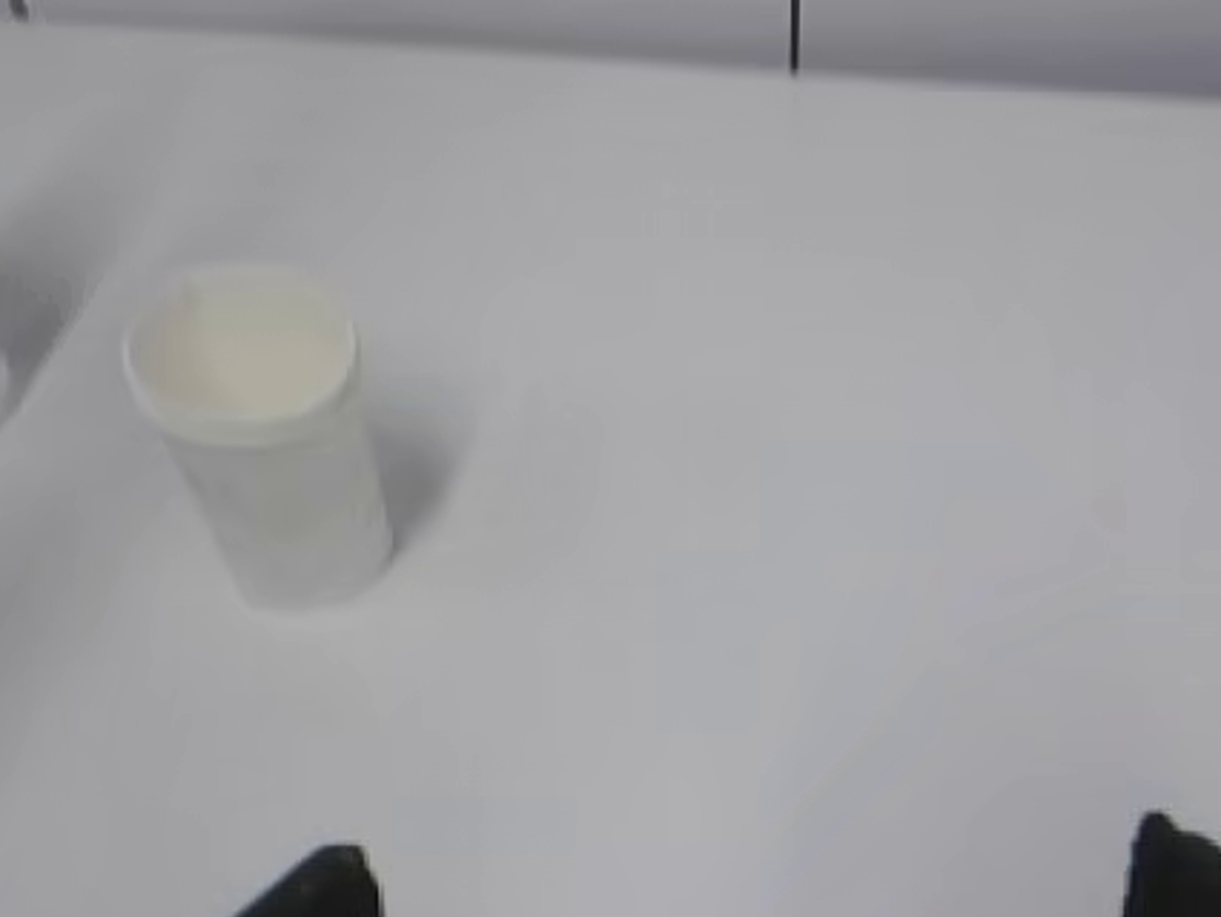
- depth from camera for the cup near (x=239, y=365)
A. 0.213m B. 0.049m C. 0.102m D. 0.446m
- D
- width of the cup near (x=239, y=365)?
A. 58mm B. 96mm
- A
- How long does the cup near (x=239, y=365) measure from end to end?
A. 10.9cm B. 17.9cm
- A
